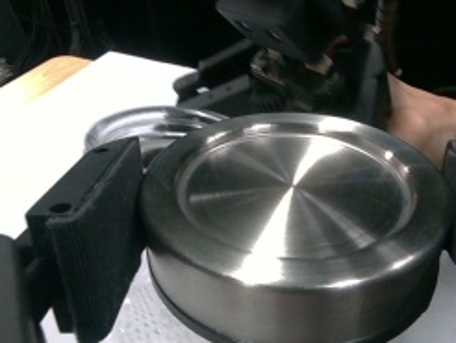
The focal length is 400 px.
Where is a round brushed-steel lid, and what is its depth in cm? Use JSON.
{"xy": [295, 215], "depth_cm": 9.8}
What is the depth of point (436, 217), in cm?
9.4
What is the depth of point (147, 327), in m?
0.28
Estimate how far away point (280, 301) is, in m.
0.08
